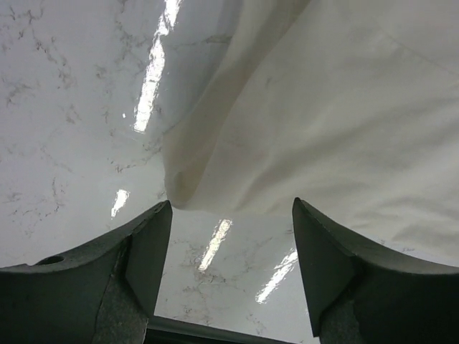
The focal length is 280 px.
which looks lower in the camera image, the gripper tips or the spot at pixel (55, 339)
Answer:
the spot at pixel (55, 339)
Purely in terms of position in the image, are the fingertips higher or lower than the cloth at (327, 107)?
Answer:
lower
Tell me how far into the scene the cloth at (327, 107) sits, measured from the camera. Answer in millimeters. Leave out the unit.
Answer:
160
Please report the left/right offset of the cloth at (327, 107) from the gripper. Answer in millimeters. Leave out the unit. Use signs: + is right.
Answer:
+55
